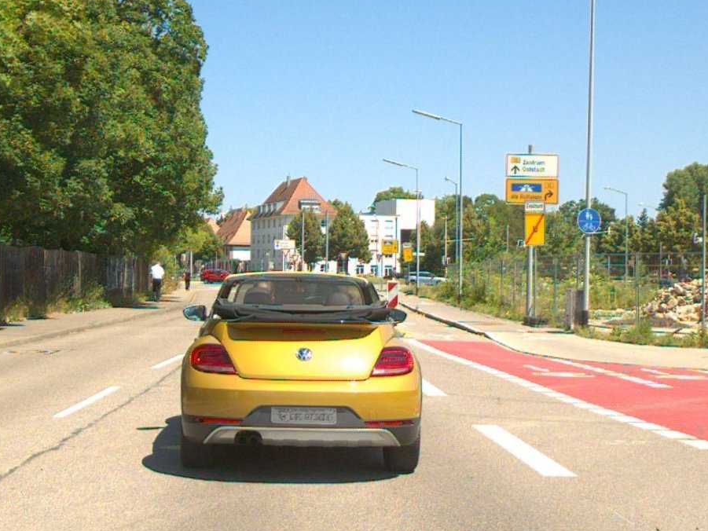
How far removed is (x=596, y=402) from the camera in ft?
51.7

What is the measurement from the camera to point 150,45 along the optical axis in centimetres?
4888

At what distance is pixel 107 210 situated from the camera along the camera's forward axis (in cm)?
4073

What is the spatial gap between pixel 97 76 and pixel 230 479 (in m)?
25.7

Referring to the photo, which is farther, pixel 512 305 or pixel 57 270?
pixel 512 305

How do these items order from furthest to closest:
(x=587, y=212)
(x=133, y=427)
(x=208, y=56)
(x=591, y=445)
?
(x=208, y=56) > (x=587, y=212) > (x=133, y=427) > (x=591, y=445)

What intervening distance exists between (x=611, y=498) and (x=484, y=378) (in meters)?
10.2

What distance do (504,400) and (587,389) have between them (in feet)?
7.33

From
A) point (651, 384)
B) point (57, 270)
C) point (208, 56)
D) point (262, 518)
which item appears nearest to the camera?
point (262, 518)

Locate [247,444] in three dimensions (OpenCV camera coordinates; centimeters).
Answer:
(-71, 114, 841)

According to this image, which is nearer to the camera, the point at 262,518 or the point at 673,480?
the point at 262,518

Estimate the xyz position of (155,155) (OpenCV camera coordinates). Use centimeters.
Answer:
(-640, -337, 4057)

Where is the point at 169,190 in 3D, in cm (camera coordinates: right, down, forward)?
(-684, -265, 4674)

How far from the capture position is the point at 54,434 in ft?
38.5

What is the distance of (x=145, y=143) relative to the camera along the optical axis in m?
45.0

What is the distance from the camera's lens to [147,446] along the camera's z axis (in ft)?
36.2

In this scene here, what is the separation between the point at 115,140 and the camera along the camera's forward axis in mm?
36408

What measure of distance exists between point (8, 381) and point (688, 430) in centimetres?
953

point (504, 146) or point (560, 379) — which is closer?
point (560, 379)

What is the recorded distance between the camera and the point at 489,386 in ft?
57.6

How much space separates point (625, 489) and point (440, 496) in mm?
1458

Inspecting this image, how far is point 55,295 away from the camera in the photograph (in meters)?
38.6

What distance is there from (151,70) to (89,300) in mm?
8702
